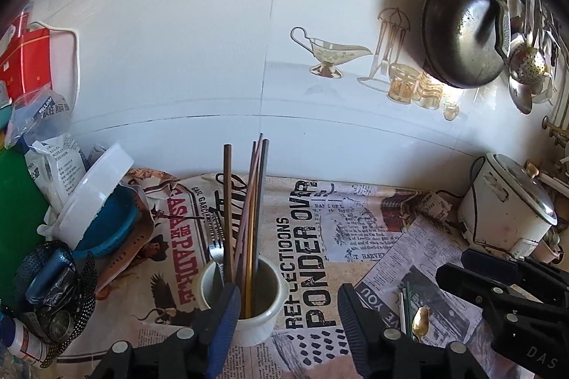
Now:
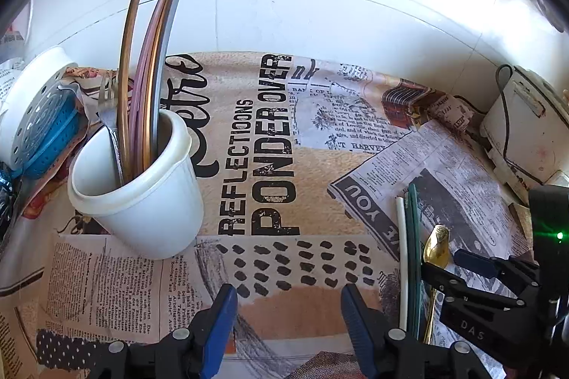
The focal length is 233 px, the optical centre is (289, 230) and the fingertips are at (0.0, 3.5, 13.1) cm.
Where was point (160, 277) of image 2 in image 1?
[250, 357]
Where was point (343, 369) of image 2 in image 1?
out of view
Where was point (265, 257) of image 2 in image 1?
[318, 340]
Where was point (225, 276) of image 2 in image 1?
[294, 354]
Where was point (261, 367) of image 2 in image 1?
out of view
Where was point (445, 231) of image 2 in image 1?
[426, 310]
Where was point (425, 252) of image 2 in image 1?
[412, 326]
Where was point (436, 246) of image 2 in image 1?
[420, 321]
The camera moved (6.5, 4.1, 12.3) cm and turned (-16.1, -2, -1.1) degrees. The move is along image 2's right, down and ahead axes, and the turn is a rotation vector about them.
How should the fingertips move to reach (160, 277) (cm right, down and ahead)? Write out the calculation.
Match in image 1: (250, 357)
Lens distortion: too large to triangulate
Depth ≈ 16.9 cm
Right of the camera ≈ -10.7 cm
Down from the camera ≈ 3.9 cm
From the fingertips = (right, down, depth) - fingertips = (-10.7, 3.9, 16.9) - (0.0, 3.5, 13.1) = (-10.7, 0.4, 3.8) cm
Between the fingers? no
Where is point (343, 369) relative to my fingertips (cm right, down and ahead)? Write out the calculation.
Match in image 1: out of view, so can't triangulate
Depth ≈ 15.2 cm
Right of the camera ≈ 4.1 cm
Down from the camera ≈ 10.6 cm
From the fingertips = (right, down, depth) - fingertips = (4.1, 10.6, 15.2) - (0.0, 3.5, 13.1) = (4.1, 7.1, 2.1) cm
Between the fingers? no
